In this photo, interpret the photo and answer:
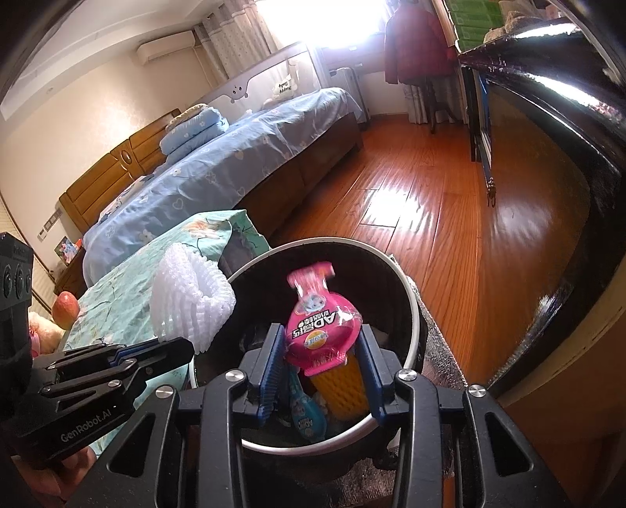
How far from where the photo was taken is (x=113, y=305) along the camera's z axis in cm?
29.1

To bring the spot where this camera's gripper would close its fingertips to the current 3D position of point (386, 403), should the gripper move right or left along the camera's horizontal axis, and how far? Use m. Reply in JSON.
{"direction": "right", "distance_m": 0.022}

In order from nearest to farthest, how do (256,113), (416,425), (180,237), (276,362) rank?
(416,425) < (276,362) < (180,237) < (256,113)

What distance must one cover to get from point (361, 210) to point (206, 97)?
87.78 inches

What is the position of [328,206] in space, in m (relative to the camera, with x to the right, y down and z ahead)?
(0.052, -0.311, 1.185)

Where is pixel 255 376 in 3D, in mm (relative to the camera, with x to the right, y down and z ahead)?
(-23, 39, 79)

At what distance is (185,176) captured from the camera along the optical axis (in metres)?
0.678

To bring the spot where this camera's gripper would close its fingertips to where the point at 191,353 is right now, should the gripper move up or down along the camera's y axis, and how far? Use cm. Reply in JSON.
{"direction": "down", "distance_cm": 2.0}

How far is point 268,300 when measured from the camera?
0.893ft

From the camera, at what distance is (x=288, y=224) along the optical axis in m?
1.176

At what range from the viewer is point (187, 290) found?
0.443 feet

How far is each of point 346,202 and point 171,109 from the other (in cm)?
268.7

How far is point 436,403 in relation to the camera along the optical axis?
2.40 inches

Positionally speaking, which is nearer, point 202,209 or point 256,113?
point 202,209

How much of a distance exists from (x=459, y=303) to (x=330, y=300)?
0.641 metres

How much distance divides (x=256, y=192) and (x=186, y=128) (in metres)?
1.135

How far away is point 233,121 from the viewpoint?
200.3cm

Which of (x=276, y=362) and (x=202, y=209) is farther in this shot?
(x=202, y=209)

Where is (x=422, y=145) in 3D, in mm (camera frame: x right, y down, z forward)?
(732, -858, 1411)

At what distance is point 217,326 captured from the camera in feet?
0.469

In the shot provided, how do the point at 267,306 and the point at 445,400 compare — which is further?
the point at 267,306

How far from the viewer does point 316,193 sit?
1.320 metres

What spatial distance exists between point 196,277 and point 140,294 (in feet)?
0.671

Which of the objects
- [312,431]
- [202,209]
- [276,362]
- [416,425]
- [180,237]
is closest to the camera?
[416,425]

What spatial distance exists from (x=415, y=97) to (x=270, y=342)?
231.1cm

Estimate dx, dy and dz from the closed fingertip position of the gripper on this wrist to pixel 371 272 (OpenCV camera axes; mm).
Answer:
(50, -32, 96)

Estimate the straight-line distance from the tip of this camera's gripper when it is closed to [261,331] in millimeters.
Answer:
144
